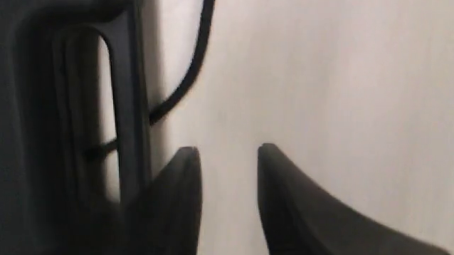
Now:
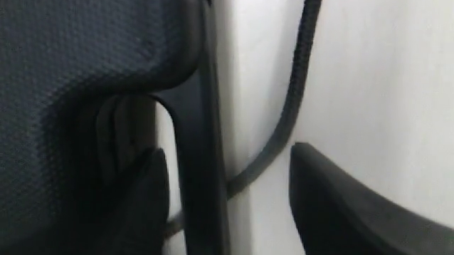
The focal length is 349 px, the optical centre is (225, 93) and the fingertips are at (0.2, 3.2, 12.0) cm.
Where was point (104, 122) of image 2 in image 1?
[58, 48]
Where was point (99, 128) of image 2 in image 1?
[55, 50]
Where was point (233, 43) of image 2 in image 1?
[157, 5]
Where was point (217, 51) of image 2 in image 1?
[143, 10]
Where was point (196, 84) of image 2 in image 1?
[125, 24]
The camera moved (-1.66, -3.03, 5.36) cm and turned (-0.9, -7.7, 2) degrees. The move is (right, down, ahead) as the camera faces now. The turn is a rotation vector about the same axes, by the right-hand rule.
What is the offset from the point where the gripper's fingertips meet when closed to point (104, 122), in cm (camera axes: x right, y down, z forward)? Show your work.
Same point in image 1: (58, 48)
Lens distortion: small
With the camera's turn undone = (58, 48) rotated by (0.9, 7.7, -2) degrees = (111, 50)
Disparity in y = 50 - 122 = -72 px
Pixels from centre = 50 - 93 = -43 px
Depth = (focal length * move down - pixels from centre * move ahead) / disparity = (349 * (-3.03) - (-43) * 5.36) / (-72) = (-1057.47 - (-230.48)) / (-72) = -826.99 / (-72) = 11.5 cm
Right of the camera = (x - centre x) * depth / focal length = (104 - 225) * 11.5 / 349 = -4.0 cm
Down from the camera = (y - centre y) * depth / focal length = (122 - 93) * 11.5 / 349 = 1.0 cm
From the fingertips = (right, down, depth) - fingertips = (-4.0, 1.0, 11.5) - (0.2, 3.2, 12.0) = (-4.2, -2.2, -0.5) cm
Would closing now pinch that exact spot? no
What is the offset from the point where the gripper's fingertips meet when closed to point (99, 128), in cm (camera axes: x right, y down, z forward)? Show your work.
Same point in image 1: (55, 50)
Lens distortion: small
With the camera's turn undone = (55, 50) rotated by (0.9, 7.7, -2) degrees = (108, 52)
Disparity in y = 52 - 128 = -76 px
Pixels from centre = 52 - 93 = -41 px
Depth = (focal length * move down - pixels from centre * move ahead) / disparity = (349 * (-3.03) - (-41) * 5.36) / (-76) = (-1057.47 - (-219.76)) / (-76) = -837.71 / (-76) = 11.0 cm
Right of the camera = (x - centre x) * depth / focal length = (99 - 225) * 11.0 / 349 = -4.0 cm
Down from the camera = (y - centre y) * depth / focal length = (128 - 93) * 11.0 / 349 = 1.1 cm
From the fingertips = (right, down, depth) - fingertips = (-4.0, 1.1, 11.0) - (0.2, 3.2, 12.0) = (-4.2, -2.1, -1.0) cm
Would closing now pinch that exact spot? no
